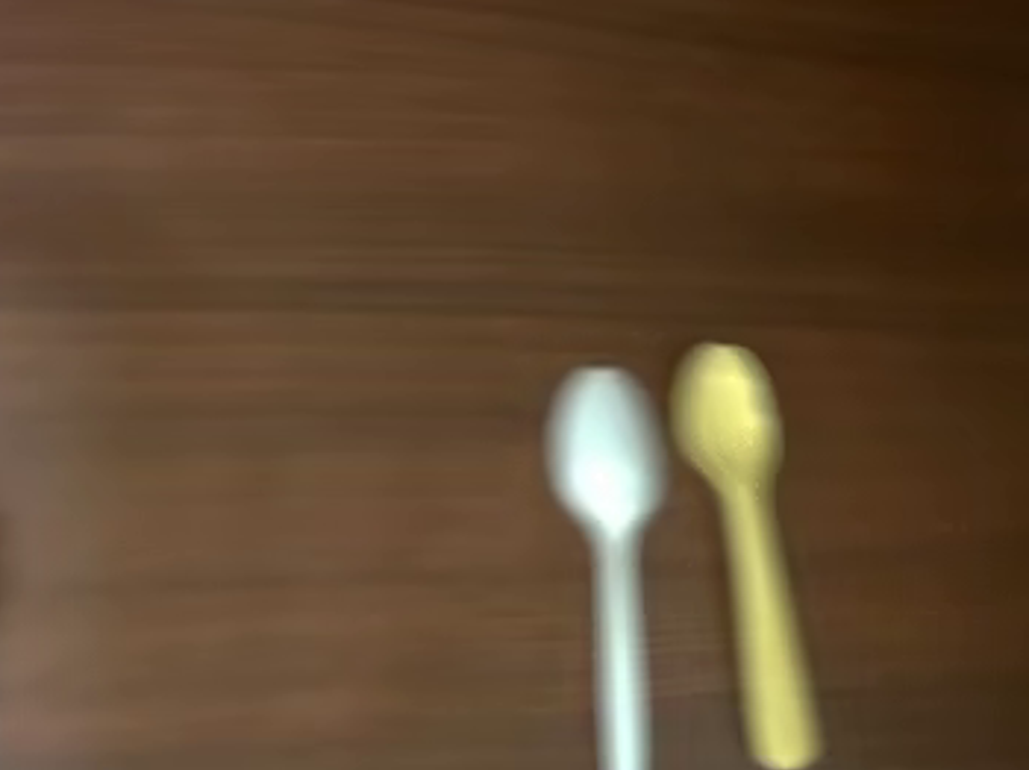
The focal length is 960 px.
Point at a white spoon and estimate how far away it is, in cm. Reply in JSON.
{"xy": [604, 439], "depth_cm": 35.8}
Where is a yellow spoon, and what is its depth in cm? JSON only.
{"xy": [721, 401], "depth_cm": 36.2}
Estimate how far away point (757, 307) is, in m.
0.384
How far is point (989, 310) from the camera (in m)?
0.402
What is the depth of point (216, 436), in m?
0.340
